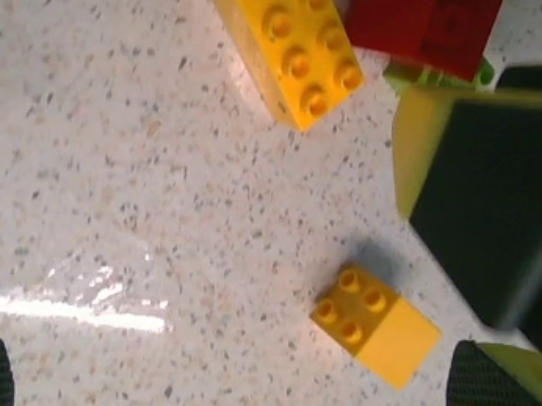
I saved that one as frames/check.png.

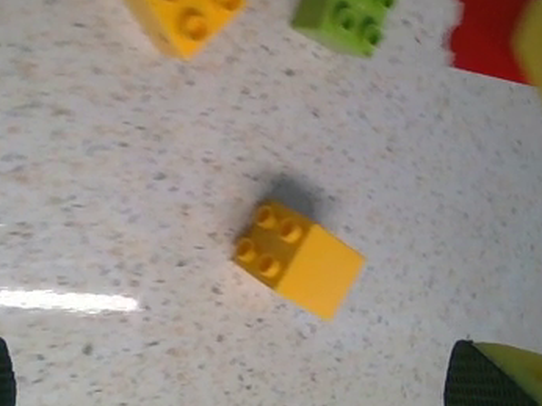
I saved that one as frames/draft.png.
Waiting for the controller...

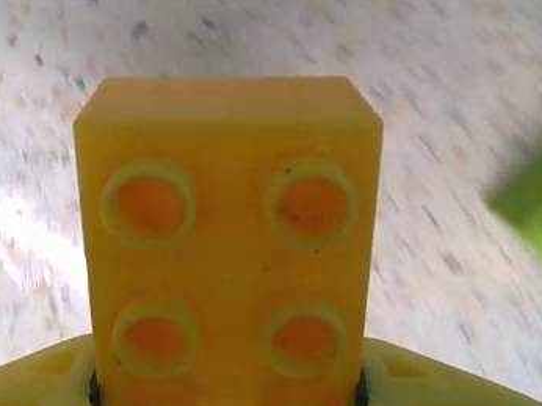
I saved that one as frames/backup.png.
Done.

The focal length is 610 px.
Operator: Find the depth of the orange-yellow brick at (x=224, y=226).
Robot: About 6.7cm.
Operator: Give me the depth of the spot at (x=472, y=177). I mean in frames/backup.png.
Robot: About 16.2cm.
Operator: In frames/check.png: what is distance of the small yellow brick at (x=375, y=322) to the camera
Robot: The camera is 25.5cm from the small yellow brick at (x=375, y=322).
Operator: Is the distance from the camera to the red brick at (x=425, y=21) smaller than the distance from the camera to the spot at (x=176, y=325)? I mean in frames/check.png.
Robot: Yep
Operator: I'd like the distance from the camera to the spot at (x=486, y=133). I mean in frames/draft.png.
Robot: Its depth is about 34.9cm.
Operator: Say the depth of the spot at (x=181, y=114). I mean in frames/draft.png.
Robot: That's 22.9cm.
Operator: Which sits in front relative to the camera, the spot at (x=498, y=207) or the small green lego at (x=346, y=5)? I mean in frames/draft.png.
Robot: It looks like the small green lego at (x=346, y=5) is nearer.
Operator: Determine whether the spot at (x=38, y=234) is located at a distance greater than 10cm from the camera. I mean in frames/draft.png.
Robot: Yep
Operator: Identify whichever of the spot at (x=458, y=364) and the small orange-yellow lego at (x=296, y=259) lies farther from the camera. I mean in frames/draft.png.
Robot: It's the small orange-yellow lego at (x=296, y=259).
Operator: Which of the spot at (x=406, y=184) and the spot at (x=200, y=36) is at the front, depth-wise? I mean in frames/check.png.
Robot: It's the spot at (x=406, y=184).
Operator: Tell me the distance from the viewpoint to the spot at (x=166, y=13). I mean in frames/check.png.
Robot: Estimated at 19.3cm.
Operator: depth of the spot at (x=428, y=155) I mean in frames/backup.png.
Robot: The camera is 15.7cm from the spot at (x=428, y=155).
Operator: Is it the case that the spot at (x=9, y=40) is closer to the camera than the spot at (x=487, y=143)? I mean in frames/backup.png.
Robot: Yep
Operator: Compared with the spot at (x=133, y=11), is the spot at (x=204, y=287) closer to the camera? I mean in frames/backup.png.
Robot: Yep
